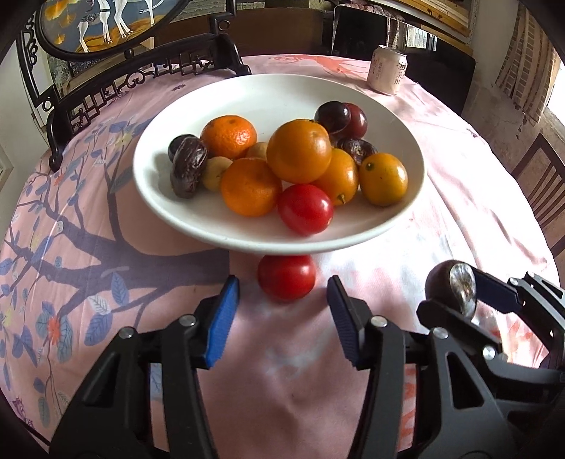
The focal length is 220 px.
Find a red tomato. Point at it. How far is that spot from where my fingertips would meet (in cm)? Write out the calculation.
Where the fingertips would meet: pixel (282, 280), depth ≈ 13.1 cm
Red tomato: pixel (305, 208), depth ≈ 11.7 cm
Forward = object depth - fingertip depth = 11.7 - 13.1 = -1.4 cm
Right of the fingertips ≈ 1.2 cm
Down from the fingertips ≈ -4.3 cm
Total distance = sqrt(forward^2 + right^2 + down^2) = sqrt((-1.4)^2 + 1.2^2 + (-4.3)^2) = 4.7 cm
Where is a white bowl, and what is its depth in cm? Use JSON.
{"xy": [247, 95], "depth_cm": 23.4}
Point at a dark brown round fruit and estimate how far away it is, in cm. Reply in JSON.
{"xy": [438, 278], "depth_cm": 9.1}
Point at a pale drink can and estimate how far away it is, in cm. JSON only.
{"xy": [386, 71], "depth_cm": 27.3}
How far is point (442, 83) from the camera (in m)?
0.989
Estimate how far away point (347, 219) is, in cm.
14.0
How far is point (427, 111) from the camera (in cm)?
28.0
